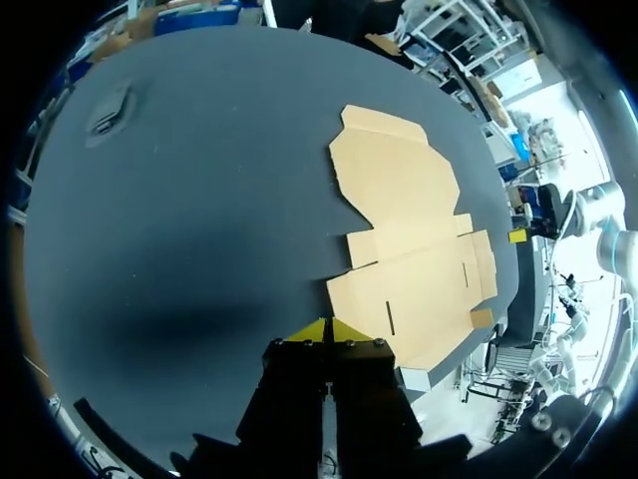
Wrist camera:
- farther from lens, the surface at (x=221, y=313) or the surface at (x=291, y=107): The surface at (x=291, y=107)
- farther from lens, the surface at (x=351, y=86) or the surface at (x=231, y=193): The surface at (x=351, y=86)
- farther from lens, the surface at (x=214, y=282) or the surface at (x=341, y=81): The surface at (x=341, y=81)
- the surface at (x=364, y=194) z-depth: 242 millimetres
